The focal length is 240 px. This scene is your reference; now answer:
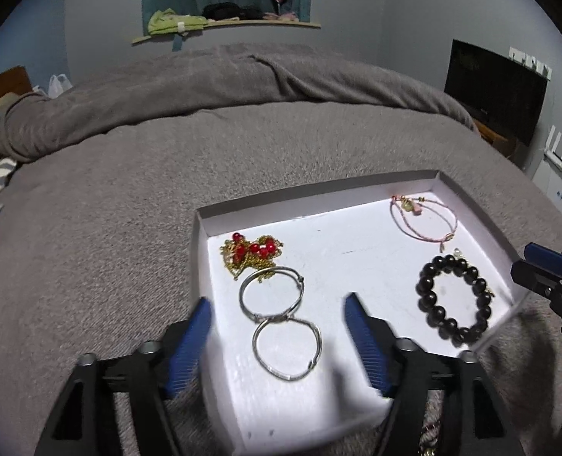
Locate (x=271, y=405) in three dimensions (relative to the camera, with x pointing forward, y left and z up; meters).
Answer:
(0.115, 0.006, -0.109)

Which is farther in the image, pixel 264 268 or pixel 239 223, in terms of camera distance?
pixel 239 223

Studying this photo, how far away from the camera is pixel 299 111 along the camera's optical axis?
18.56 inches

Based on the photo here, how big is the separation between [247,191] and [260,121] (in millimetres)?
234

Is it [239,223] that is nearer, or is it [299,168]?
[239,223]

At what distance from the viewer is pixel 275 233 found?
0.218m

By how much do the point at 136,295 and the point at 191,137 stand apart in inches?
12.34

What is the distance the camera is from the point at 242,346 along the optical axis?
144 mm

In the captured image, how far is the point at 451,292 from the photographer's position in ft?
0.540

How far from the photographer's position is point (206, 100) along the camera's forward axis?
48.7 cm

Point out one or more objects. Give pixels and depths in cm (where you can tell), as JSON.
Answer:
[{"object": "dark bead bracelet", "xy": [454, 299]}, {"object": "white tray", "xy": [319, 211], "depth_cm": 23.4}, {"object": "pink cord bracelet", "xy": [424, 219]}, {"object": "dark screen", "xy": [496, 91]}]

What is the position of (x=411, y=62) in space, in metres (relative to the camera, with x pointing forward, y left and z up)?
(1.404, -1.112, 1.435)

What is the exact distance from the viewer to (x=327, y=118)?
17.65 inches

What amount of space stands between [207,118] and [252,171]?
0.868 ft

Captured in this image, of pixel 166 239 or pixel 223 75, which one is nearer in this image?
pixel 166 239

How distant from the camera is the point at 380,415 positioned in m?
0.105

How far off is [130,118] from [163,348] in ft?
1.991

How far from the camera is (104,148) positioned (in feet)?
1.260
